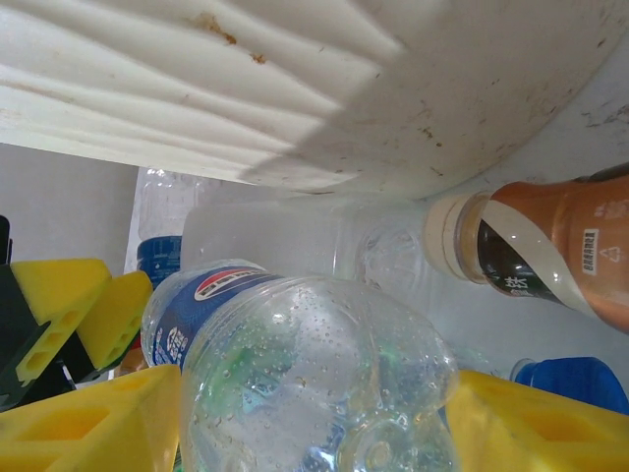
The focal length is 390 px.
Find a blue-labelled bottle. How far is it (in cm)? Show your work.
Pixel: (296, 344)
Endpoints: (181, 365), (455, 365)
Size in the image = 455 − 181 = 274 px
True size ≈ 6.6 cm
Depth = focal length × true size ÷ size in the image = 390 × 6.6 ÷ 274 = 9.4 cm
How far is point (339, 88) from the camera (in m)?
0.099
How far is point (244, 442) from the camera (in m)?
0.079
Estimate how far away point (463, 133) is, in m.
0.132
